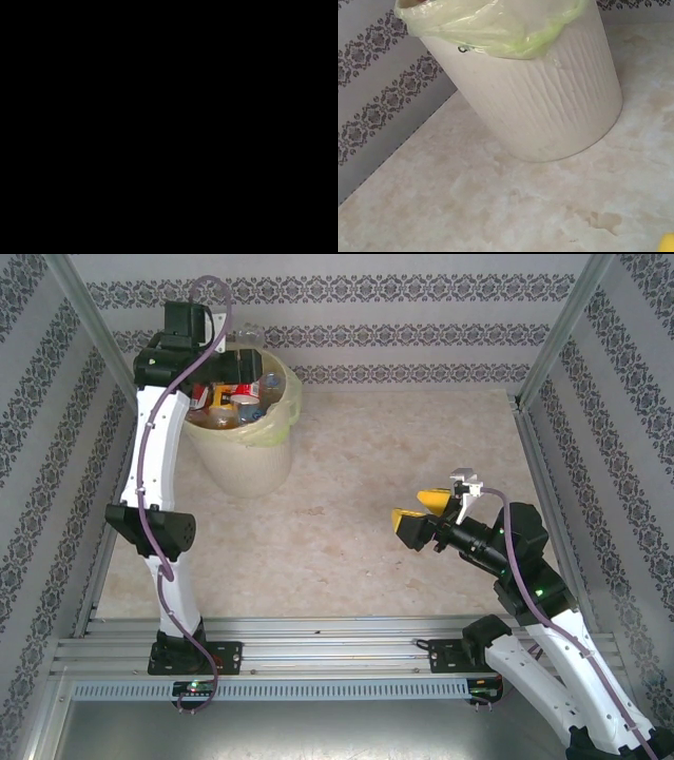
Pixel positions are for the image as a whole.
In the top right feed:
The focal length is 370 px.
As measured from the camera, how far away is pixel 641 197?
0.46 metres

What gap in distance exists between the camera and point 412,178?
0.71 metres

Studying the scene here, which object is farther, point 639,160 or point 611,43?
point 611,43

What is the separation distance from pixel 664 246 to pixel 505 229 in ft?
1.44

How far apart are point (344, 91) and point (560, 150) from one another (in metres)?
0.50

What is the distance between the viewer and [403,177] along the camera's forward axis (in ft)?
2.37

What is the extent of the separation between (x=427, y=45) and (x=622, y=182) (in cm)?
31.0

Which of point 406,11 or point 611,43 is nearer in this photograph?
point 406,11

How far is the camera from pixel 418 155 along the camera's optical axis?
757 mm

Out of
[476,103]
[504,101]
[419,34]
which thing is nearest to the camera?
[419,34]

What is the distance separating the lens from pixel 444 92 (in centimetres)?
95.3

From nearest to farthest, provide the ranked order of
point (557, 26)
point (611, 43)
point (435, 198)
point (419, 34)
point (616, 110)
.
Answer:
point (557, 26)
point (419, 34)
point (616, 110)
point (435, 198)
point (611, 43)

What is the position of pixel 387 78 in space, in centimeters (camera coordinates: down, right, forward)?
(-11.2, -27.8, 84.4)

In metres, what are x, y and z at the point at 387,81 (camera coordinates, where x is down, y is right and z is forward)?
(-0.104, -0.278, 0.845)

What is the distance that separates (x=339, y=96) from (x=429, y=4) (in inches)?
18.50

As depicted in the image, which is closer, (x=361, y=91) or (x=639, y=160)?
(x=639, y=160)

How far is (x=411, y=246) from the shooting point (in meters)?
0.57

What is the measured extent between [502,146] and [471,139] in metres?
0.09

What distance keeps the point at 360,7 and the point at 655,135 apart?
638 mm

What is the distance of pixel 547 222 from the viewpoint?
1.628ft

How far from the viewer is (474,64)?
45.9cm

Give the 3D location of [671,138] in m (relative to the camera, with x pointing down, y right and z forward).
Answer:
(0.016, 0.219, 0.509)

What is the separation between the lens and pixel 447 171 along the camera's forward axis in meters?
0.67
